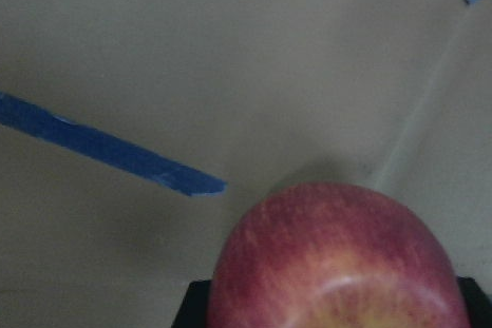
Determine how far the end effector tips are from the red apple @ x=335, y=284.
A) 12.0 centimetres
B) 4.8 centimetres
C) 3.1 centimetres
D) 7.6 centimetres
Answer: B
